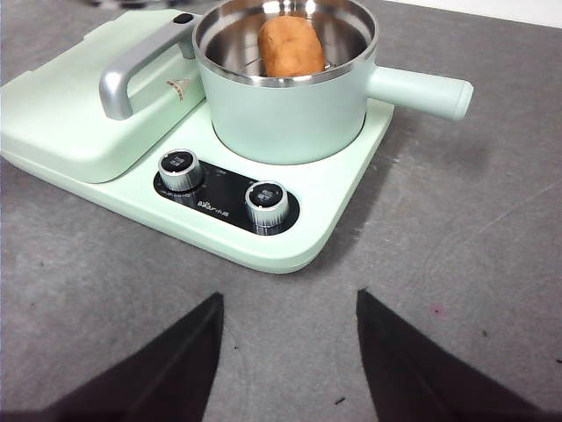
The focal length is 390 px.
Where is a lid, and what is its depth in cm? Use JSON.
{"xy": [57, 127], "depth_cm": 34.8}
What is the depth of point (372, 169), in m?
0.42
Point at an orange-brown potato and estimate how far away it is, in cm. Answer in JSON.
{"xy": [291, 52], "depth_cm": 32.8}
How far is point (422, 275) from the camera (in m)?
0.34
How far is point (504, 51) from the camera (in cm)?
56.1
